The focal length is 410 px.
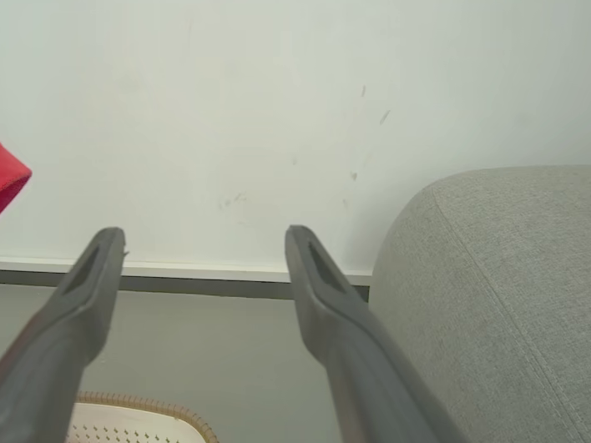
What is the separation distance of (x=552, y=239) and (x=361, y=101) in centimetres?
29.8

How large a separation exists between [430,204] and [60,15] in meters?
0.521

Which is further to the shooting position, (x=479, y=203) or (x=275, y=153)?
(x=275, y=153)

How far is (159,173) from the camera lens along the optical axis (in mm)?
607

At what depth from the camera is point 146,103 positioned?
0.552 meters

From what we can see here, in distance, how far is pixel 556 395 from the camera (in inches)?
10.27

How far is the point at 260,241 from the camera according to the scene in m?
0.674

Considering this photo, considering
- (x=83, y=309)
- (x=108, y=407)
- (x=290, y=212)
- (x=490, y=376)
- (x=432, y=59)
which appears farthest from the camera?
(x=290, y=212)

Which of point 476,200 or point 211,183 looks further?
point 211,183

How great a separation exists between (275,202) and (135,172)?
22.6 centimetres

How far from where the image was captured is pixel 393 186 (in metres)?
0.629

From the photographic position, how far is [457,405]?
316 mm

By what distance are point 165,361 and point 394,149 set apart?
472mm

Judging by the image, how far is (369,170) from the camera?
615mm

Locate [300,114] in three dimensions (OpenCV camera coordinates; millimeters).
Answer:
(5, -149, 569)

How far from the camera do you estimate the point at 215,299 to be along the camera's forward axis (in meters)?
0.728

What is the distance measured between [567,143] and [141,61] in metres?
0.587

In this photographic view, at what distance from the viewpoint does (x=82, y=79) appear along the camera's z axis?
531mm

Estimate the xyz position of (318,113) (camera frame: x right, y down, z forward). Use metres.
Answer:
(0.030, -0.150, 0.569)

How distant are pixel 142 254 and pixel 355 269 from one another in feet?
1.219

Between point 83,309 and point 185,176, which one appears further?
point 185,176

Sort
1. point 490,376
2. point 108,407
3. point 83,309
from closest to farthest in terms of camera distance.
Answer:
point 83,309 < point 490,376 < point 108,407

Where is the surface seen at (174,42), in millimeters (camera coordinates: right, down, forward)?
(-160, -239, 515)
